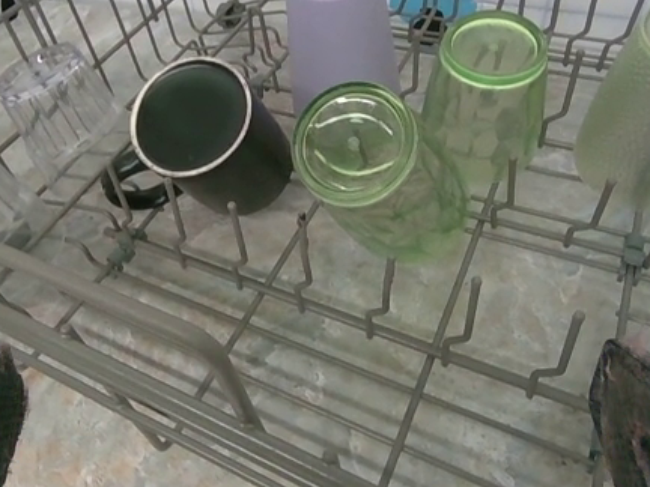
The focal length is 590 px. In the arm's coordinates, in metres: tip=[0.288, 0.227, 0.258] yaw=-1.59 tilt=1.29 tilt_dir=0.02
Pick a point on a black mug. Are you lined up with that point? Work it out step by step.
Black mug: pixel (203, 137)
Spot straight below the gripper: below the image
Gap right in the image: about -0.077 m
Gap up in the image: about 0.222 m
Image right, in the arm's axes = (cos(yaw), sin(yaw)) = (cos(-1.59), sin(-1.59)) = (-0.019, -1.000)
Image up, in the arm's axes = (-sin(yaw), cos(yaw)) = (1.000, -0.019)
Move = gap right * image right + gap up * image up = -0.077 * (-0.019, -1.000) + 0.222 * (1.000, -0.019) = (0.223, 0.073) m
Target = tip + move = (0.288, 0.227) + (0.223, 0.073) = (0.511, 0.300) m
Length of the move = sqrt(0.223^2 + 0.073^2) = 0.235 m
Lined up (within 0.02 m)? 0.235 >= 0.02, so no
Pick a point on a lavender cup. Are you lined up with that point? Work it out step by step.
Lavender cup: pixel (339, 24)
Spot straight below the gripper: below the image
Gap right in the image: about 0.010 m
Gap up in the image: about 0.280 m
Image right, in the arm's axes = (cos(yaw), sin(yaw)) = (cos(-1.59), sin(-1.59)) = (-0.019, -1.000)
Image up, in the arm's axes = (-sin(yaw), cos(yaw)) = (1.000, -0.019)
Move = gap right * image right + gap up * image up = 0.010 * (-0.019, -1.000) + 0.280 * (1.000, -0.019) = (0.280, -0.015) m
Target = tip + move = (0.288, 0.227) + (0.280, -0.015) = (0.568, 0.212) m
Length of the move = sqrt(0.280^2 + (-0.015)^2) = 0.280 m
Lined up (within 0.02 m)? 0.280 >= 0.02, so no
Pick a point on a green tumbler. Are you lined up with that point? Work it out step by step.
Green tumbler: pixel (370, 160)
Spot straight below the gripper: below the image
Gap right in the image: about 0.017 m
Gap up in the image: about 0.151 m
Image right, in the arm's axes = (cos(yaw), sin(yaw)) = (cos(-1.59), sin(-1.59)) = (-0.019, -1.000)
Image up, in the arm's axes = (-sin(yaw), cos(yaw)) = (1.000, -0.019)
Move = gap right * image right + gap up * image up = 0.017 * (-0.019, -1.000) + 0.151 * (1.000, -0.019) = (0.151, -0.020) m
Target = tip + move = (0.288, 0.227) + (0.151, -0.020) = (0.439, 0.207) m
Length of the move = sqrt(0.151^2 + (-0.020)^2) = 0.152 m
Lined up (within 0.02 m)? 0.152 >= 0.02, so no
